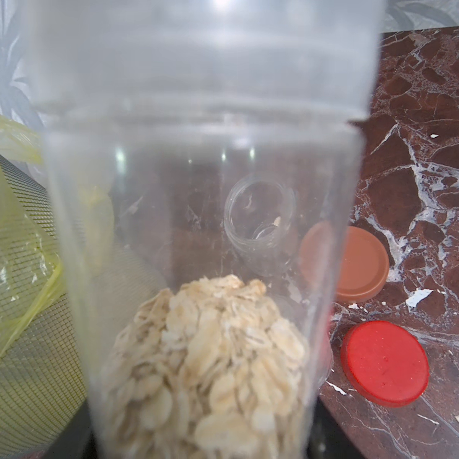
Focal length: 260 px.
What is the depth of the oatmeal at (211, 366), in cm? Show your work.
Physical size: about 4.7 cm
Opposite edges: (106, 366), (305, 366)
Size in the image = 305 - 106 = 199 px
Distance = focal length * physical size / size in the image = 260 * 4.7 / 199 = 6.1 cm
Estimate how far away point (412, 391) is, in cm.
22.1
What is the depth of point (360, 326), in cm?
25.5
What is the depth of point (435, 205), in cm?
30.0
